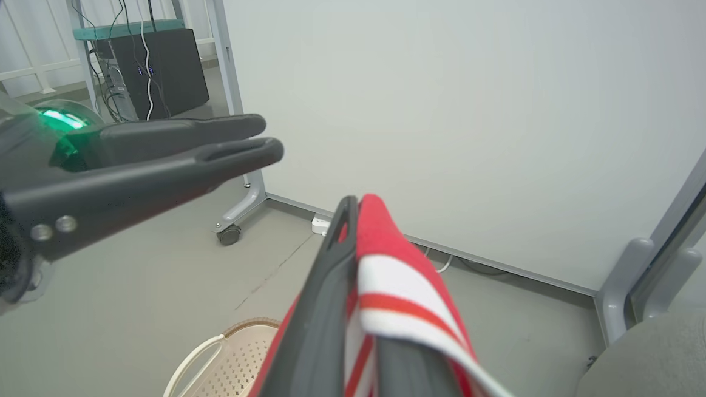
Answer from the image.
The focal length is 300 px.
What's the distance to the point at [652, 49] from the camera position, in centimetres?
Maybe 38.6 cm.
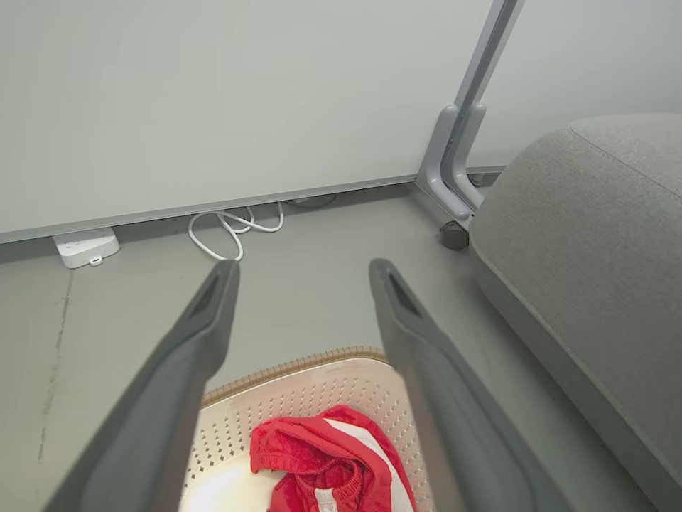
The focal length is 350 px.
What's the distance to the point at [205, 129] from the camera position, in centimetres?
Maybe 52.3 cm.
